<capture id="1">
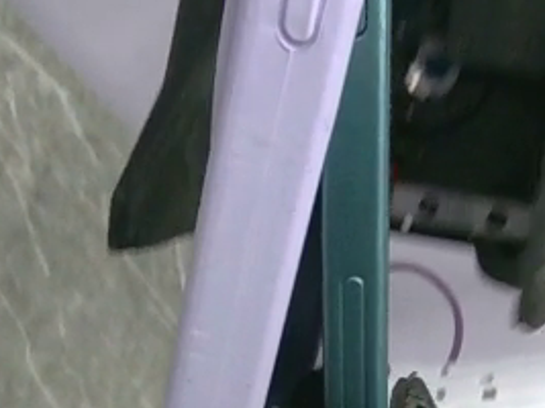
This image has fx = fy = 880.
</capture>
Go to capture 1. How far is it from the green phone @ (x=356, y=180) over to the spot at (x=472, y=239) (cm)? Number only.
15.5
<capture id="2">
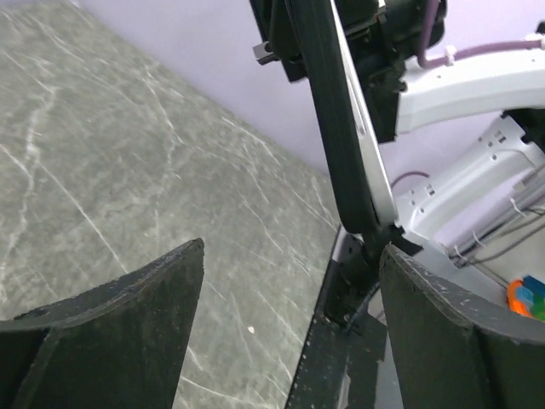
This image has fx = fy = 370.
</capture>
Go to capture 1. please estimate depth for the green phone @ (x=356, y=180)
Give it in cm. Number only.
10.3
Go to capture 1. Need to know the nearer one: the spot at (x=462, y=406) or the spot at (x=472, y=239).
spot at (x=472, y=239)
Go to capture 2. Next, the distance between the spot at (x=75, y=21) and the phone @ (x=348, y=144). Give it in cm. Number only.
81.1
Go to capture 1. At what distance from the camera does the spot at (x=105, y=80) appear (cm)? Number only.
77.6
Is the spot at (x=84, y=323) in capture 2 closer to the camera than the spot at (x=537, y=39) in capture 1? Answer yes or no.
yes
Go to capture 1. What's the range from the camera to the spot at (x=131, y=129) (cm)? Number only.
76.9
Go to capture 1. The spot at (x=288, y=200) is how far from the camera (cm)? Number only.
9.8
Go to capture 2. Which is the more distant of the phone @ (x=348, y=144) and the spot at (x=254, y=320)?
spot at (x=254, y=320)
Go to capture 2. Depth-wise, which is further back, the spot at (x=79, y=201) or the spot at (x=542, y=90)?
spot at (x=79, y=201)
